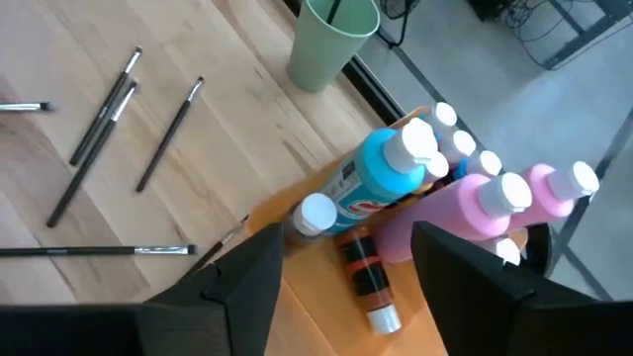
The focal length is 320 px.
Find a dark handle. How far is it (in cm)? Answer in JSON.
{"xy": [73, 187], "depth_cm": 26.1}
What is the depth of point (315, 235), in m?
0.235
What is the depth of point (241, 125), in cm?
34.5
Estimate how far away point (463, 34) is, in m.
2.180
